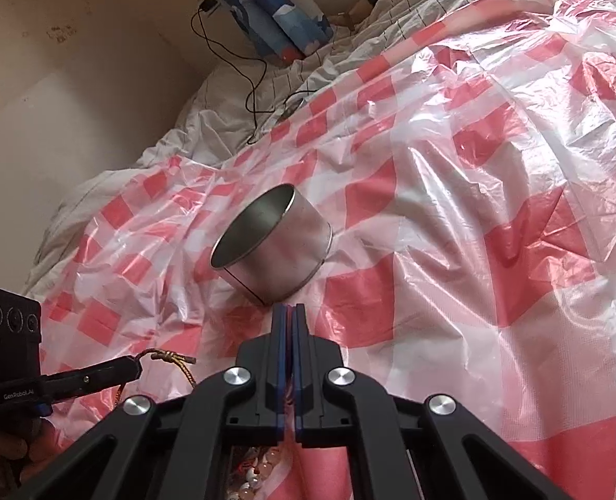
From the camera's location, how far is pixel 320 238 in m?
0.252

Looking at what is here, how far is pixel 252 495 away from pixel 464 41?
0.504 metres

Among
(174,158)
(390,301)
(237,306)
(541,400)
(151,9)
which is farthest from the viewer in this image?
(151,9)

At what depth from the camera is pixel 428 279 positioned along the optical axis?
0.161 m

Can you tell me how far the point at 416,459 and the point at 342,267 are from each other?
160mm

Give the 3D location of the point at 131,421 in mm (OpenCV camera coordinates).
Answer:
(-41, 41, 59)

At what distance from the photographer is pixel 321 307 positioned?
0.684ft

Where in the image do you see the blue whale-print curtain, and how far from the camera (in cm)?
(272, 8), 72.1 cm

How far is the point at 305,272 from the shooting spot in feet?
0.796

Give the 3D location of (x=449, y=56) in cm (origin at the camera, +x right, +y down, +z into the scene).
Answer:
(18.6, -24.3, 32.5)

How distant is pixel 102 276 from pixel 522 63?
0.610 meters

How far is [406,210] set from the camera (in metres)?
0.206

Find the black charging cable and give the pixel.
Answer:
(253, 90)

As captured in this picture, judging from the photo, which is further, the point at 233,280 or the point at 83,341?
the point at 83,341

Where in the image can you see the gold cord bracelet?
(173, 359)

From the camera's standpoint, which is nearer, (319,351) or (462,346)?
(319,351)

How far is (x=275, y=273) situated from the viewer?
0.237m

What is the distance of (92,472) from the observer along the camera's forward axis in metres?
0.047

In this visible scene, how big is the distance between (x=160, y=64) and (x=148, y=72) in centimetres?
8.1

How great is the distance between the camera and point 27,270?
23.72 inches
